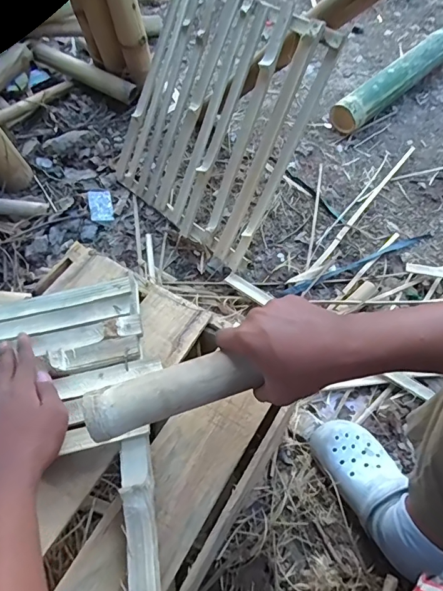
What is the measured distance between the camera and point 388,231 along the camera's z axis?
1.00 meters

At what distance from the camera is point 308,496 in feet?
2.35

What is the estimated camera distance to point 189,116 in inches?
36.96

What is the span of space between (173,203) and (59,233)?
30.0 cm

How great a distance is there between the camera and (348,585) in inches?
25.85

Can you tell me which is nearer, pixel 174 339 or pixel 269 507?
pixel 174 339

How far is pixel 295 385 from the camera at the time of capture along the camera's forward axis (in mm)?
369

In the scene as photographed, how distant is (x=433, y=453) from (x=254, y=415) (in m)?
0.23

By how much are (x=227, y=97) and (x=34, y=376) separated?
682 millimetres

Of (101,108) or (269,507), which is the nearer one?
(269,507)

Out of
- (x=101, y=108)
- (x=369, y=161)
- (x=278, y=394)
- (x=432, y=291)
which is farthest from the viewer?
(x=101, y=108)

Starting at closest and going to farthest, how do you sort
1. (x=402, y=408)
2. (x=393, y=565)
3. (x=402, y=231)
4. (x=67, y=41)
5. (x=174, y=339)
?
(x=174, y=339)
(x=393, y=565)
(x=402, y=408)
(x=402, y=231)
(x=67, y=41)

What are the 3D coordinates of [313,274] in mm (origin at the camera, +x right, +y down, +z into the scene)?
(208, -48, 942)

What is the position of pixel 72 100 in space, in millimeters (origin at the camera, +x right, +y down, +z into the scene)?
(-454, -593, 1260)

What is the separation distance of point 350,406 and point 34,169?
1.01 m

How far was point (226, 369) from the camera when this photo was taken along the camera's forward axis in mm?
393

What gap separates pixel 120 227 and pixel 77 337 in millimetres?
607

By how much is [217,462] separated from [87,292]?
0.26m

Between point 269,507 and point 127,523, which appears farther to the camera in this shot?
point 269,507

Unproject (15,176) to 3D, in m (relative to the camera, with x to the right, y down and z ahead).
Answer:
(-0.549, -0.317, 1.102)

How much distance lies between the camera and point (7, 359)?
0.48 metres

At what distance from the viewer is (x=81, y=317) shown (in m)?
0.51

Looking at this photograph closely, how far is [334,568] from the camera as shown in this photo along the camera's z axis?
0.66 m
